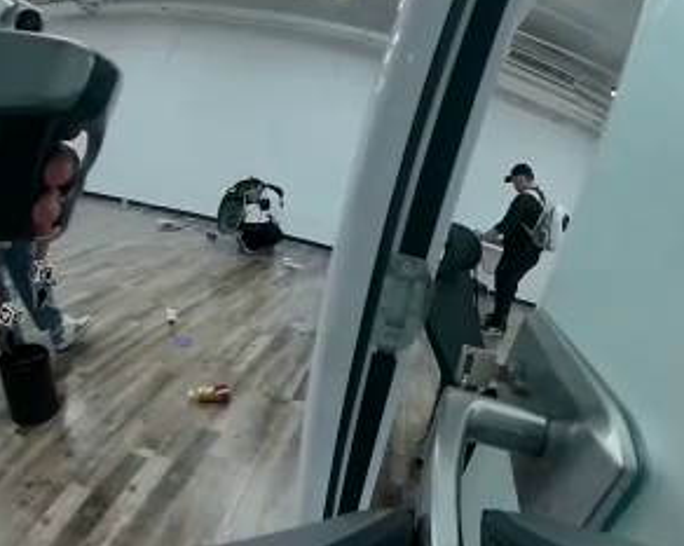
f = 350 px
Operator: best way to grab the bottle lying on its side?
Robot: grip gently across the middle, then lift
Operator: Of the point at [535, 97] and the person seen at [518, 235], which is a longer way from the camera?
Robot: the point at [535, 97]
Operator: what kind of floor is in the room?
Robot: It's a wood-look plank floor in mixed brown and grey tones.
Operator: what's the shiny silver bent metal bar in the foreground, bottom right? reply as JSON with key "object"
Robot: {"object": "door handle"}
Operator: please estimate depth for the point at [174, 104]
A rough figure will do.
Robot: 4.6 m
